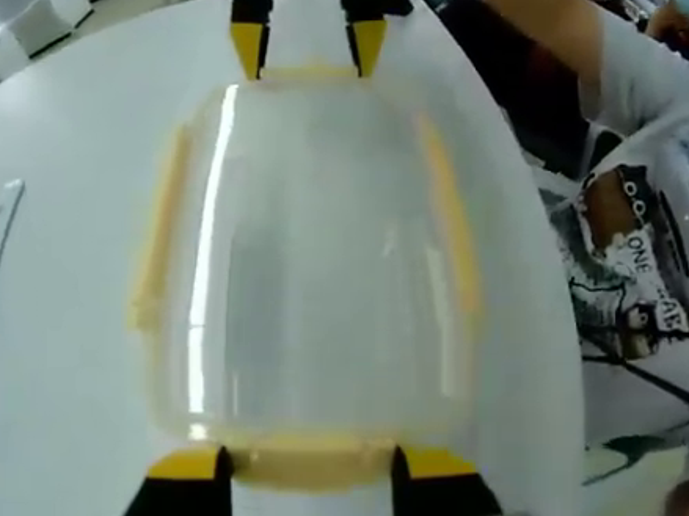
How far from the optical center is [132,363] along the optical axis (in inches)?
7.42

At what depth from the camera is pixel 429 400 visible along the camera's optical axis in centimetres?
17.3

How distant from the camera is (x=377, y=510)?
0.16 meters

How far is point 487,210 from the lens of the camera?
0.26m

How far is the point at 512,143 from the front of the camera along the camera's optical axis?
29.9 cm

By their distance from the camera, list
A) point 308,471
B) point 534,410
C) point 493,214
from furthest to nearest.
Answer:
point 493,214, point 534,410, point 308,471

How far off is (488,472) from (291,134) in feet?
0.94

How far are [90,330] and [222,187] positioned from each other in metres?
0.15

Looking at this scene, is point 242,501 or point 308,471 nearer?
point 308,471

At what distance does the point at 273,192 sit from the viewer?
221 mm

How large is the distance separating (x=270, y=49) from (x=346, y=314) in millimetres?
340

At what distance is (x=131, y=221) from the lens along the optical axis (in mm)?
234

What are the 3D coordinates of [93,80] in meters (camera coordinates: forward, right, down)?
(0.332, -0.355, -0.281)

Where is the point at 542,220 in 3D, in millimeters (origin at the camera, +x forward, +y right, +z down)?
(262, 180, -39)

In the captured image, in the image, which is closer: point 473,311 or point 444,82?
point 473,311

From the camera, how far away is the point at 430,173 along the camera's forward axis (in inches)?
9.73

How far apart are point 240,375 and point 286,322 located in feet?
0.13

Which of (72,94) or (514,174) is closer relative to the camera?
(514,174)

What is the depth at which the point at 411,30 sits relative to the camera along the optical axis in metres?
0.39

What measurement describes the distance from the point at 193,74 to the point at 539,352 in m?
0.44

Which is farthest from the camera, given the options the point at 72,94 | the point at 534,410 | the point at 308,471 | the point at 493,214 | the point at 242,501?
the point at 72,94

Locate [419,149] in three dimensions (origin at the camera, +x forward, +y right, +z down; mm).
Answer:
(258, 63, -89)

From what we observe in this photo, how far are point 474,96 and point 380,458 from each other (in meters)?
0.37
